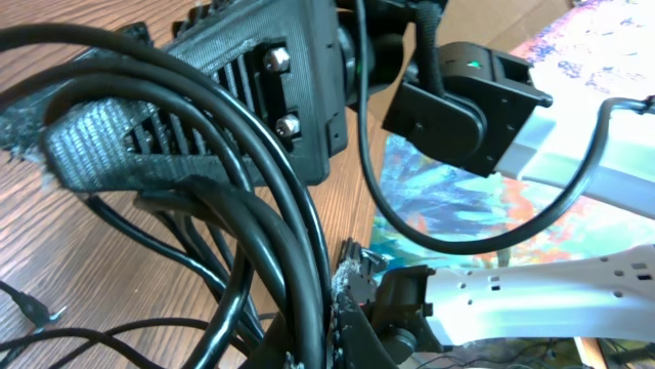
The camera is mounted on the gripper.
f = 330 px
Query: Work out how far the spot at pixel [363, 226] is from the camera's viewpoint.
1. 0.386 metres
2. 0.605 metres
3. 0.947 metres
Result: 2
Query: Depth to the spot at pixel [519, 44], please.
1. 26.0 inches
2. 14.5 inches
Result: 1
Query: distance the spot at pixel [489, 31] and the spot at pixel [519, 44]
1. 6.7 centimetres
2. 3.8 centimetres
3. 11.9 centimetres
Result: 1
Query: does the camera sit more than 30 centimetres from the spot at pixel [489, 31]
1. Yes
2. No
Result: 1
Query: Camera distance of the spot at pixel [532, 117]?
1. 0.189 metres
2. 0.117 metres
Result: 1
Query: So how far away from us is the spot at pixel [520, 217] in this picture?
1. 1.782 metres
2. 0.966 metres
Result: 2
